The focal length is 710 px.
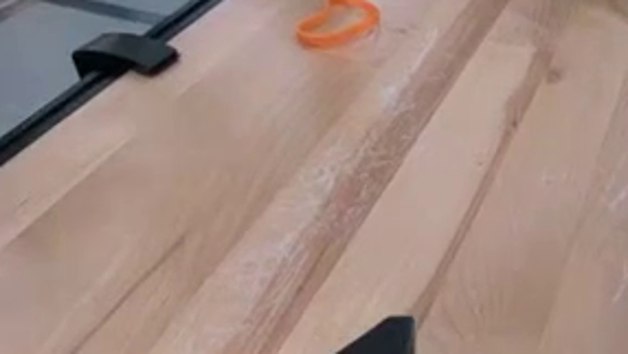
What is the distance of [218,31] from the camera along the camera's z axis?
0.486m

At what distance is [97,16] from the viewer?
2.404m

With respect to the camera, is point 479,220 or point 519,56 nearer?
point 479,220

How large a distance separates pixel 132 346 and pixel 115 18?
2224mm

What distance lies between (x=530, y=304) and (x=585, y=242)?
0.153 feet

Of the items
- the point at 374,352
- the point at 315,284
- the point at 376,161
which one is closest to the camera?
the point at 374,352

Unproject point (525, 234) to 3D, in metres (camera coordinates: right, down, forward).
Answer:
(0.097, 0.026, 0.316)

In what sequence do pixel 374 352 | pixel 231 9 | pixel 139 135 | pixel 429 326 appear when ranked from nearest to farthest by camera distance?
pixel 374 352
pixel 429 326
pixel 139 135
pixel 231 9

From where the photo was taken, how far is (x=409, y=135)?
15.08 inches

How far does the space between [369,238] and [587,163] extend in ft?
0.400

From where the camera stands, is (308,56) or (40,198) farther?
(308,56)

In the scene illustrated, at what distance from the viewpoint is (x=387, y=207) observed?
33.9 centimetres

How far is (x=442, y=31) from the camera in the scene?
1.525 ft

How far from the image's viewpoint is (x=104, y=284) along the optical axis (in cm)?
32.0

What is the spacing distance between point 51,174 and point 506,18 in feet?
0.961

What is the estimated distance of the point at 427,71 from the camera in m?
0.431

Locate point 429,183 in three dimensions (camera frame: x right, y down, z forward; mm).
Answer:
(58, 3, 351)

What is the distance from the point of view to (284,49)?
463 mm

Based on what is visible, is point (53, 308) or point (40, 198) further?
point (40, 198)

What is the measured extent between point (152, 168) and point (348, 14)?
18.2cm

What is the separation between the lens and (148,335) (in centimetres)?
29.5

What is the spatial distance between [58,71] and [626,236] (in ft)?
6.704

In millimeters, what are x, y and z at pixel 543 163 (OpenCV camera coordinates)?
(118, -7, 353)
